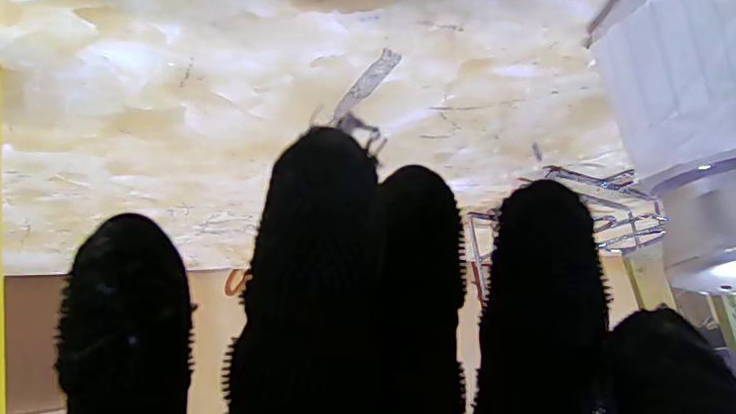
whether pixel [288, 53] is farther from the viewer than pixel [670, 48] Yes
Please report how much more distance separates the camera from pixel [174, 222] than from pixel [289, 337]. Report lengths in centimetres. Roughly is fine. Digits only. 24
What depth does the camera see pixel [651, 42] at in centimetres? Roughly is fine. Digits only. 16
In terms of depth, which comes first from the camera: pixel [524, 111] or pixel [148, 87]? pixel [148, 87]
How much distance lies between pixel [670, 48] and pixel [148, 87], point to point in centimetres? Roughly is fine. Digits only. 16
